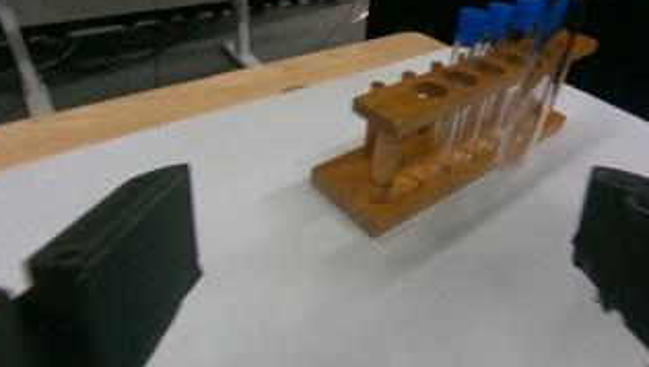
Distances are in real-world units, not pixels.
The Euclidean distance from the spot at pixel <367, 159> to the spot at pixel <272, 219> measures 8.2cm.
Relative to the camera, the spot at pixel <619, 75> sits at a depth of 81.8cm.
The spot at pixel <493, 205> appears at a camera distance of 31.7cm.
